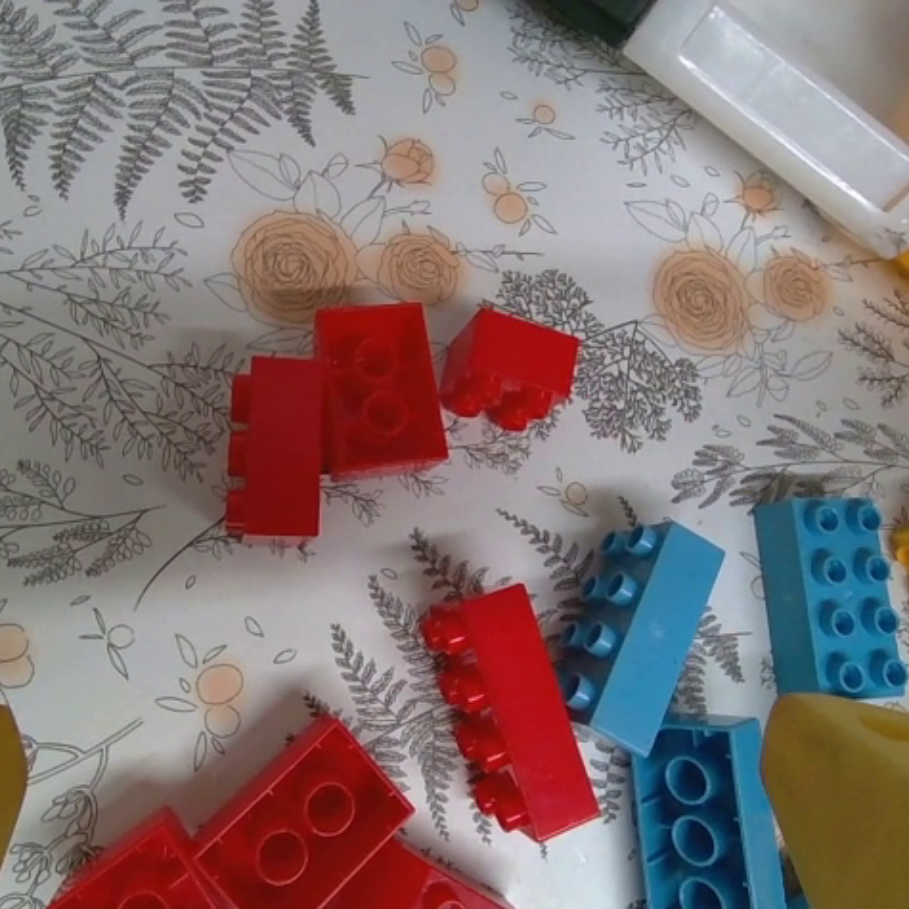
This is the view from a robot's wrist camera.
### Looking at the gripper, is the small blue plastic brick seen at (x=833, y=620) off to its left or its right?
right

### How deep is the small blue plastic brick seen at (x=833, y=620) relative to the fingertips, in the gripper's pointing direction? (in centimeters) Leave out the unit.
11

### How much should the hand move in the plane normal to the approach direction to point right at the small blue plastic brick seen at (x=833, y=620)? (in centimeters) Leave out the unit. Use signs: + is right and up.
14, -7

